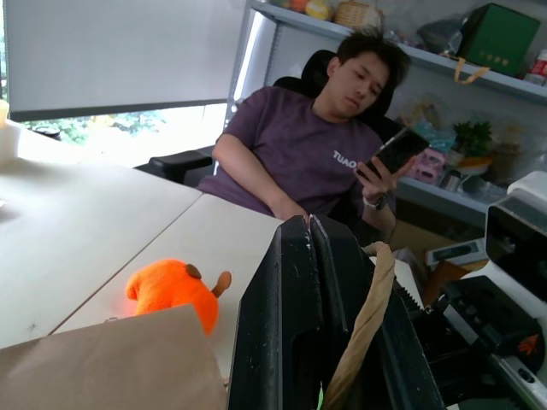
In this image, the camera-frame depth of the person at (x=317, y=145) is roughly 99 cm.
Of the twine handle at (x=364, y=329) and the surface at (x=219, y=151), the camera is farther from the surface at (x=219, y=151).
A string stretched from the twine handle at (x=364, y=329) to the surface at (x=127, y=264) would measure 40 cm.
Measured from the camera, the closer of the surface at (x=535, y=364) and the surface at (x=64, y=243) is the surface at (x=535, y=364).
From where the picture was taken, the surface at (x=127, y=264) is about 40 cm away.
